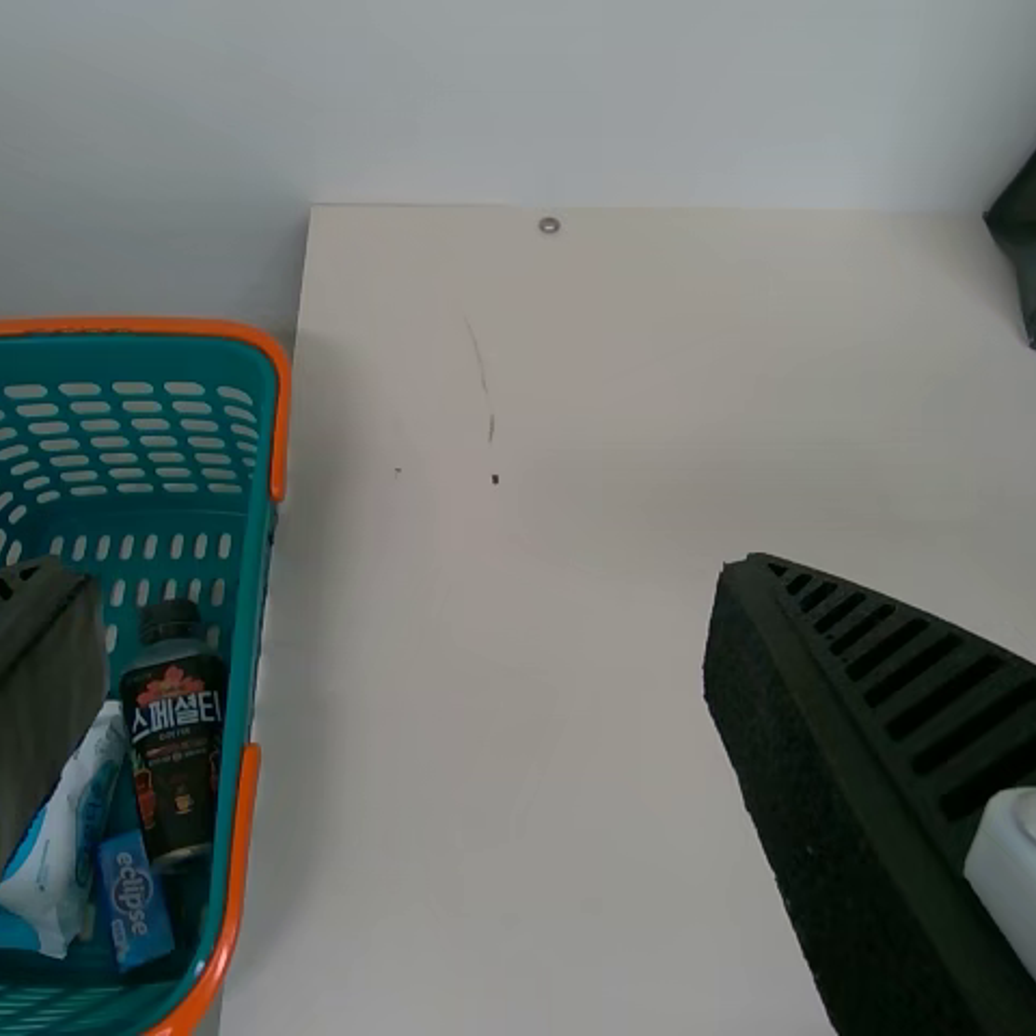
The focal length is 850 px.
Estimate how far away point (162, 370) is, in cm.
52.1
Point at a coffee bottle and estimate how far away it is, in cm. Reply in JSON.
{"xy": [178, 745], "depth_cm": 49.9}
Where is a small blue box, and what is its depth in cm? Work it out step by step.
Position in the image: (132, 903)
Endpoints: (106, 841), (150, 960)
Apparent size = √((150 - 106)² + (960 - 841)²) = 127 px
Physical size ≈ 7.5 cm
Distance = focal length · physical size / apparent size = 850 · 7.5 / 127 = 50.2 cm
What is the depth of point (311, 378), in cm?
53.3
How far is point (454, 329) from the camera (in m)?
0.551
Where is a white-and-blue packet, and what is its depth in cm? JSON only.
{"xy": [50, 873], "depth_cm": 48.4}
